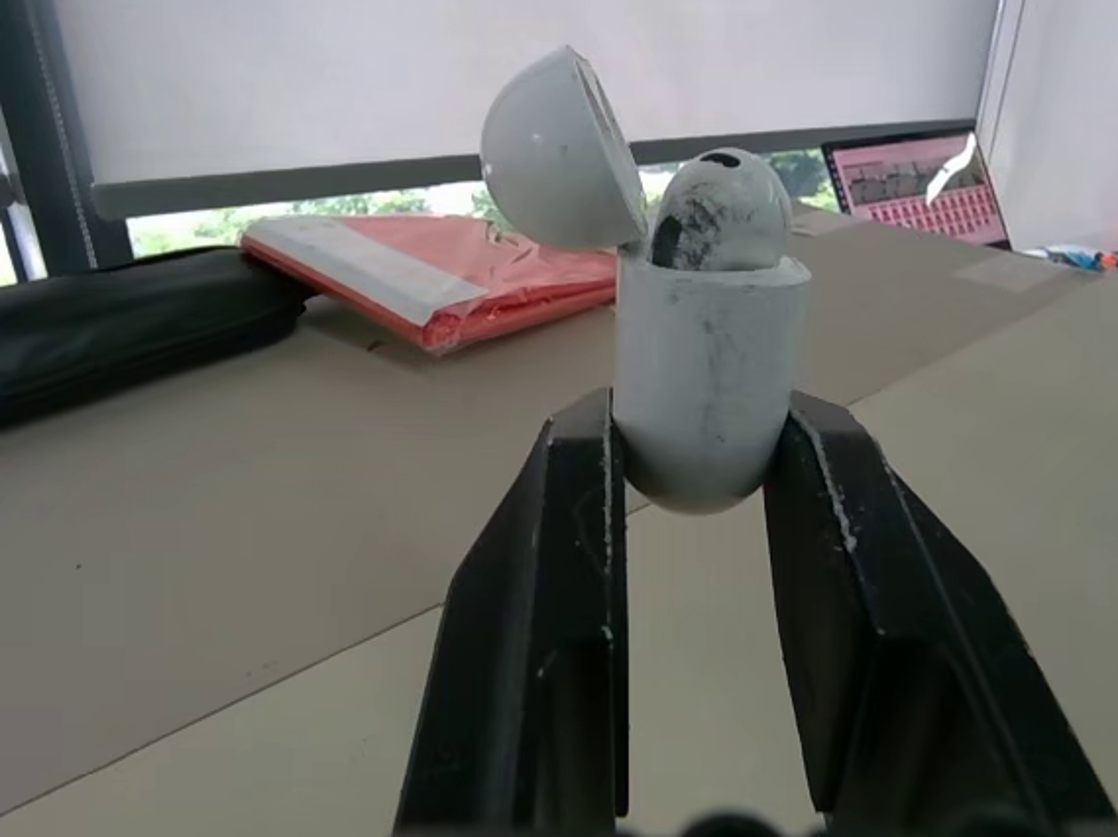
For the log: distance between the lid @ (x=560, y=138) and the earbud case @ (x=712, y=368), in inches? about 1.1 inches
What width must the gripper clear to close on the lid @ (x=560, y=138), in inches? about 0.6 inches
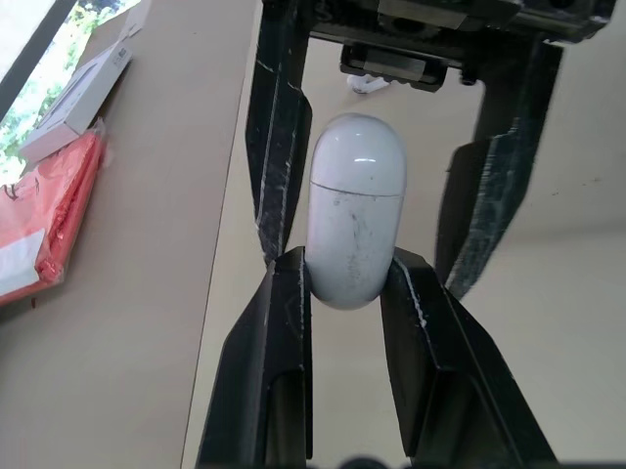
What width must the gripper clear to close on the white earbud case @ (x=354, y=220), in inches? about 0.8 inches
